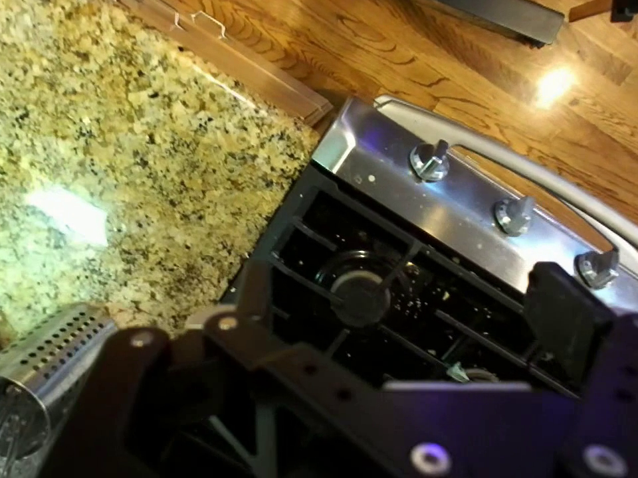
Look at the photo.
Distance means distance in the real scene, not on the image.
direct distance pixel [490, 110]–pixel [419, 101]: 8 inches
foreground pick, pixel [64, 119] vs pixel [490, 110]: pixel [64, 119]
range to pixel [502, 246]: 24 inches
point-to-point distance pixel [353, 40]–pixel [64, 119]: 39 inches
